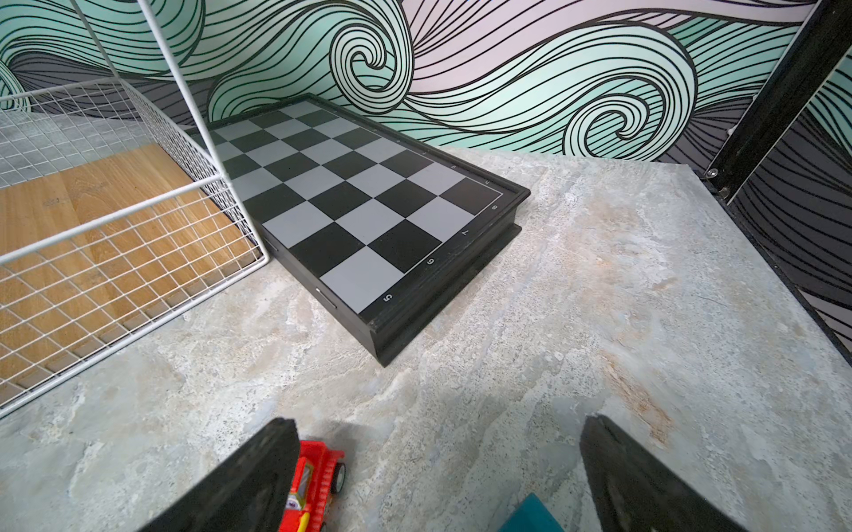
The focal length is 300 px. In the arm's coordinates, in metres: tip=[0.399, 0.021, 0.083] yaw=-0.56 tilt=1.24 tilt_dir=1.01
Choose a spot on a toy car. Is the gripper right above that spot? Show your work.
Toy car: at (321, 470)
Where the gripper would land: (431, 491)
Error right in the picture: about -0.055 m
Error up in the picture: about 0.005 m
Picture right, in the arm's axes = (cos(yaw), sin(yaw)) = (cos(-0.56), sin(-0.56)) = (0.847, -0.531)
Picture up, in the arm's axes = (-sin(yaw), cos(yaw)) = (0.531, 0.847)
Move = error right * picture right + error up * picture up = -0.055 * (0.847, -0.531) + 0.005 * (0.531, 0.847) = (-0.044, 0.033) m
Target = tip + move = (0.399, 0.021) + (-0.044, 0.033) = (0.355, 0.054) m
Length of the move = sqrt((-0.044)^2 + 0.033^2) = 0.055 m
Lined up (within 0.02 m)? 0.055 >= 0.02, so no
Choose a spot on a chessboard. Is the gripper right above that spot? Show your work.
Chessboard: at (380, 217)
Where the gripper would land: (431, 491)
Error right in the picture: about -0.043 m
Error up in the picture: about 0.172 m
Picture right, in the arm's axes = (cos(yaw), sin(yaw)) = (cos(-0.56), sin(-0.56)) = (0.847, -0.531)
Picture up, in the arm's axes = (-sin(yaw), cos(yaw)) = (0.531, 0.847)
Move = error right * picture right + error up * picture up = -0.043 * (0.847, -0.531) + 0.172 * (0.531, 0.847) = (0.055, 0.169) m
Target = tip + move = (0.399, 0.021) + (0.055, 0.169) = (0.454, 0.190) m
Length of the move = sqrt(0.055^2 + 0.169^2) = 0.178 m
Lined up (within 0.02 m)? 0.178 >= 0.02, so no
